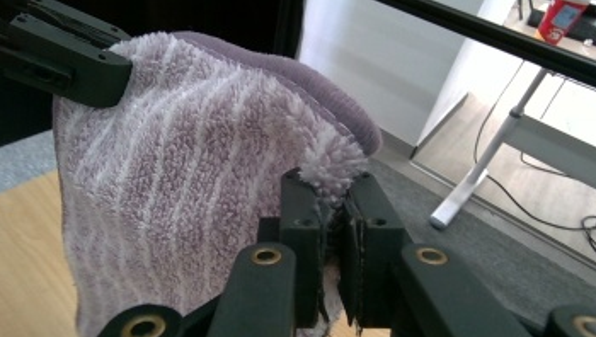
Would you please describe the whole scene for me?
A dark gripper in the foreground pinches a fluffy, light purple-grey cloth, while another dark gripper-like part at the upper left also appears to hold it. Below the cloth is a light wooden surface, with grey carpet beyond it. In the background on the right are a pale table leg, some dark cables on the floor and a red object near the top corner.
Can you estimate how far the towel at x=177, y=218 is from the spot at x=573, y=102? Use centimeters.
261.4 cm
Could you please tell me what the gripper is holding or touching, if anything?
The gripper is holding a fluffy, pale purple-grey striped cloth between its jaws.
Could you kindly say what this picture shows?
The picture shows a close view of dark robotic grippers handling a soft, striped, pale purple-grey cloth in an indoor room.
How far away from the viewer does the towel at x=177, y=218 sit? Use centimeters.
13.3 cm
